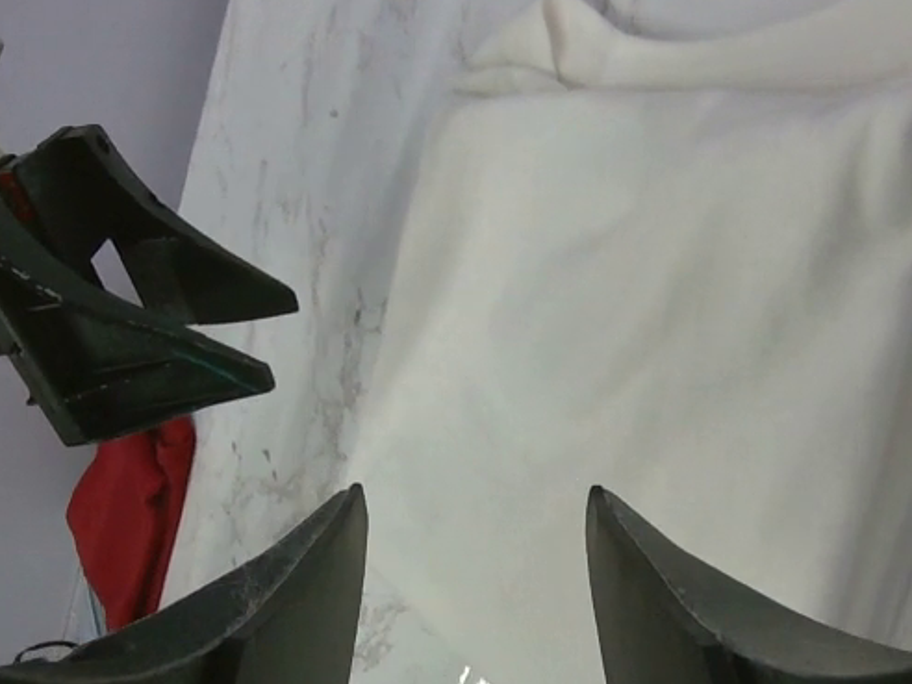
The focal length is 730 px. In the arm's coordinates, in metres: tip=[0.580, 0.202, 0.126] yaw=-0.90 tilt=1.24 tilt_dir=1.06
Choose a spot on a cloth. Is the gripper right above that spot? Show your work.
Cloth: pixel (712, 367)
Where the gripper would land: (739, 520)
Gap right in the image ≈ -0.003 m
Gap up in the image ≈ 0.047 m
Image right, in the arm's axes = (cos(yaw), sin(yaw)) = (cos(-0.90), sin(-0.90)) = (0.622, -0.783)
Image up, in the arm's axes = (-sin(yaw), cos(yaw)) = (0.783, 0.622)
Move = gap right · image right + gap up · image up = -0.003 · (0.622, -0.783) + 0.047 · (0.783, 0.622) = (0.035, 0.032) m
Goal = tip + move = (0.580, 0.202) + (0.035, 0.032) = (0.615, 0.234) m
Distance to move = √(0.035² + 0.032²) = 0.047 m
Lined up (within 0.02 m)? 0.047 ≥ 0.02, so no
